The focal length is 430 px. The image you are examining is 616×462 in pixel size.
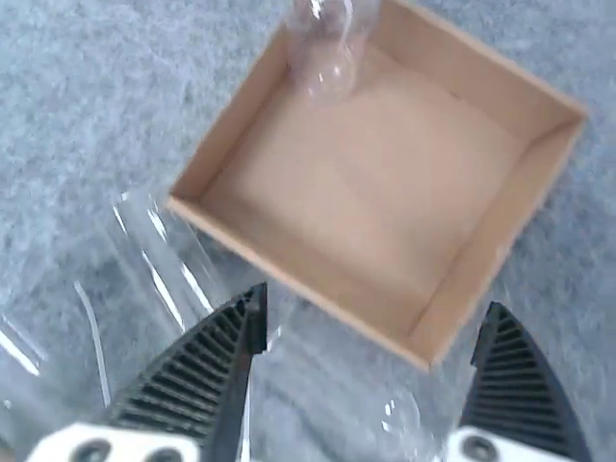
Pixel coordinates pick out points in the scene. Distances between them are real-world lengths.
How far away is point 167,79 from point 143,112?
30mm

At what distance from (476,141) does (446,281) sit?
0.339 ft

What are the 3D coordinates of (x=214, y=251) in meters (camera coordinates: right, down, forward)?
(-0.068, 0.013, 0.288)

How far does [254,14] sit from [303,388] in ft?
0.859

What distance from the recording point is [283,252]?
29.8 cm

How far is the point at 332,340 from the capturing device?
0.916 ft

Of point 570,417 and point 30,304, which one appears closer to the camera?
point 570,417

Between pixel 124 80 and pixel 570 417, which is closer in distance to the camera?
pixel 570 417

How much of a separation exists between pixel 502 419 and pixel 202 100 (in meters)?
0.284

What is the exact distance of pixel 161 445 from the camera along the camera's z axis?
76mm

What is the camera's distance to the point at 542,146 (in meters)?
0.283

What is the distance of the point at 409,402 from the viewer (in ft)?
0.906

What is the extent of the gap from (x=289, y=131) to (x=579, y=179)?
20.7 centimetres

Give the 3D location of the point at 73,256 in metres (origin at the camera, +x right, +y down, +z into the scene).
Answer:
(-0.160, 0.016, 0.288)

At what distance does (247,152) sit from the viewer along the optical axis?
0.304 metres

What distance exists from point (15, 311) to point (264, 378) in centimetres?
16.9

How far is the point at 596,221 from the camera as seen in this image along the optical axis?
0.988ft

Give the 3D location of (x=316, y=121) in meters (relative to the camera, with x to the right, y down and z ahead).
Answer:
(0.000, -0.079, 0.311)

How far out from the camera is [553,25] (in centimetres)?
32.8

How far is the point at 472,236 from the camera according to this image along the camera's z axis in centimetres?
29.9
